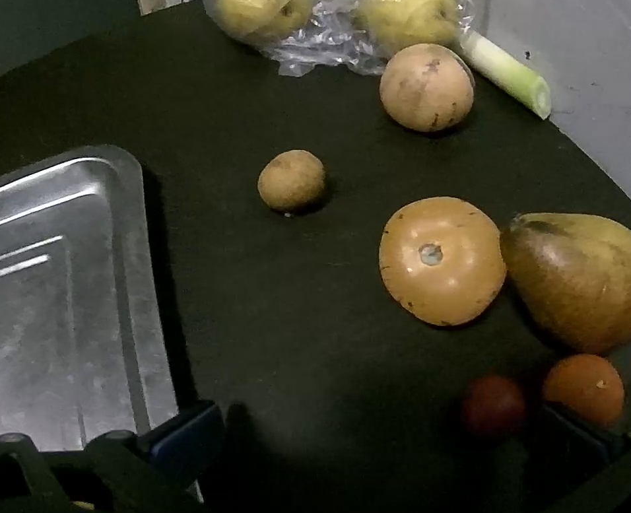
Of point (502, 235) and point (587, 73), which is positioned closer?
point (502, 235)

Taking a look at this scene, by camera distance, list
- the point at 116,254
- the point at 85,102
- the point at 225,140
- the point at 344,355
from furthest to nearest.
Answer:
the point at 85,102, the point at 225,140, the point at 116,254, the point at 344,355

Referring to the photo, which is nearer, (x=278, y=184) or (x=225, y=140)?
(x=278, y=184)

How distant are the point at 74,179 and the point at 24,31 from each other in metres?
0.85

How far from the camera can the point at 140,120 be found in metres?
0.26

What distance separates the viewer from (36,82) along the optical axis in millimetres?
291

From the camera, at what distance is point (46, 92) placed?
0.928 feet

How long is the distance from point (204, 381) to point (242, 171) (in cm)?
10.6

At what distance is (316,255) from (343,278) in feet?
0.05

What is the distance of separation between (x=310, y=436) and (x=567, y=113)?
0.23 metres

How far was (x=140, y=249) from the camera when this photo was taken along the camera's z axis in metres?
0.19

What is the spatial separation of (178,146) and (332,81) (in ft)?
0.32

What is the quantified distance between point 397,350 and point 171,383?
8.5cm

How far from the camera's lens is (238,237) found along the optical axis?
0.21 meters

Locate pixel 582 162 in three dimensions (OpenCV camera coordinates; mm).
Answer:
(149, -56, 244)

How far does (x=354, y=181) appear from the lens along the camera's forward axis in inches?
9.09

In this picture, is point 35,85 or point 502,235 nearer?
point 502,235

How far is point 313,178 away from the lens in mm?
206

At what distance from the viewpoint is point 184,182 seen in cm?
23.2

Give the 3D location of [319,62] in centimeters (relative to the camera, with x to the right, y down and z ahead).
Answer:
(0.0, -11.8, 28.1)

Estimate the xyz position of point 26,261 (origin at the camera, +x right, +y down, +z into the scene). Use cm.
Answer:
(-14.0, 0.0, 20.6)

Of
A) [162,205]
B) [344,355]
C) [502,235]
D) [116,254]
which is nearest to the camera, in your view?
[502,235]

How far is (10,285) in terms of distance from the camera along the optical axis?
0.651 ft
